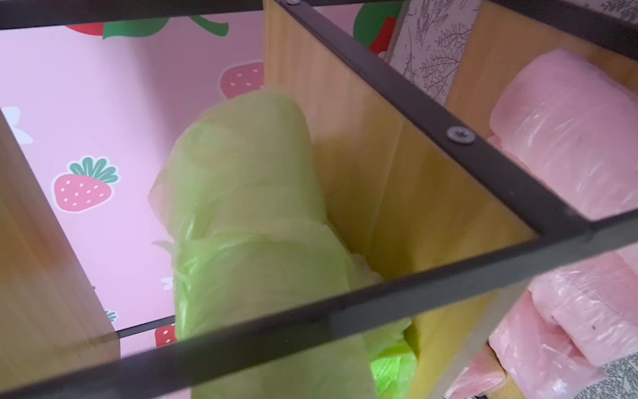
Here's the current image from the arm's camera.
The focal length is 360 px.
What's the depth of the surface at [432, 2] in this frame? 351 mm
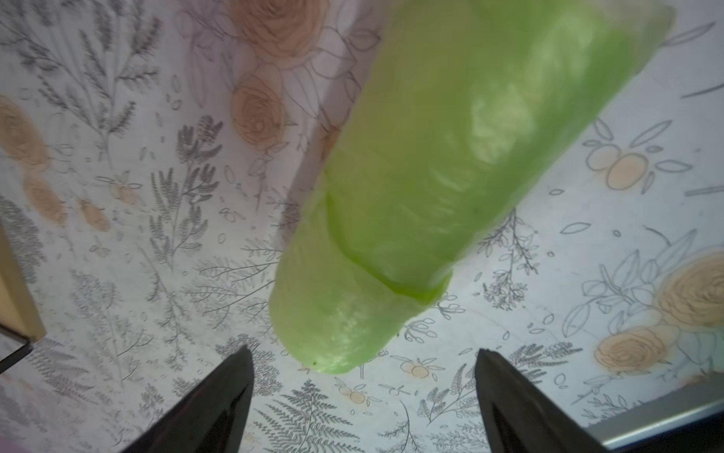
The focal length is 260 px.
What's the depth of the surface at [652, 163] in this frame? 98 mm
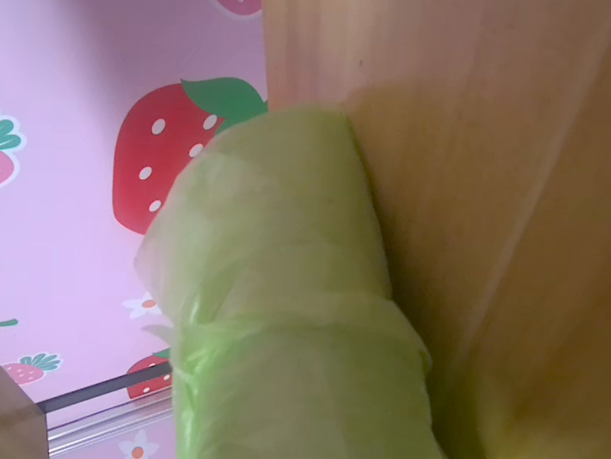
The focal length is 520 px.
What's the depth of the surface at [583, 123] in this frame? 69 mm
